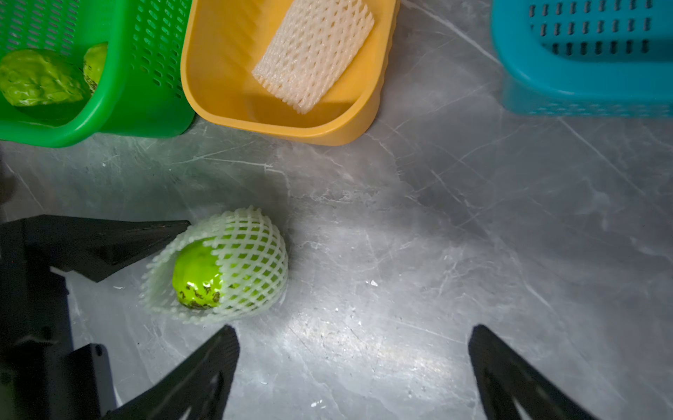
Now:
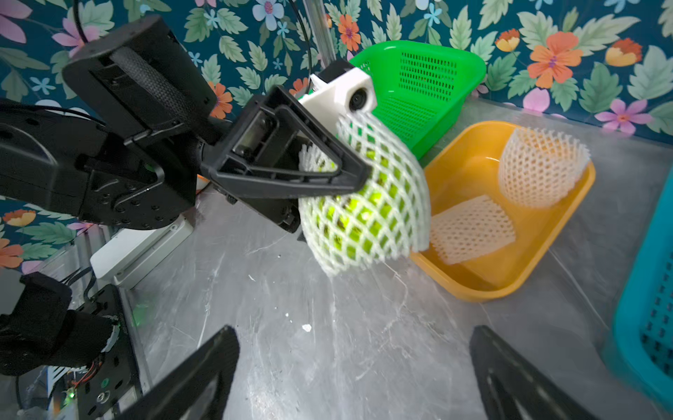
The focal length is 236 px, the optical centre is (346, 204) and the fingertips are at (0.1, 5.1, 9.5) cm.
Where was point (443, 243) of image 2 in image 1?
[288, 87]
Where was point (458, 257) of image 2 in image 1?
[313, 96]
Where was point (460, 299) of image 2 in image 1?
[344, 143]
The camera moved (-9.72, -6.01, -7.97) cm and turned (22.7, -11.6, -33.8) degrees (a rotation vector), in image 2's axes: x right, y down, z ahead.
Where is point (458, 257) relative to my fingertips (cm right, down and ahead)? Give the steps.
Match in image 1: (313, 96)
Lens distortion: small
Without the rotation = (313, 96) rotated by (-22.7, 11.6, 33.8) degrees = (394, 204)
Shift in x = 394 − 458 = -64 px
Pixels from centre = 394 − 346 = 48 px
Depth = (focal length × move right − pixels from centre × move ahead) ÷ shift = (236 × (-9.72) − 48 × (-7.97)) ÷ (-64) = (-2293.92 − (-382.56)) ÷ (-64) = -1911.36 ÷ (-64) = 29.9 cm
Right of the camera ≈ 14.0 cm
Down from the camera ≈ 6.3 cm
From the fingertips = (right, down, depth) − fingertips = (14.0, 6.3, 29.9) − (0.1, 5.1, 9.5) = (13.9, 1.2, 20.4) cm
Between the fingers? no
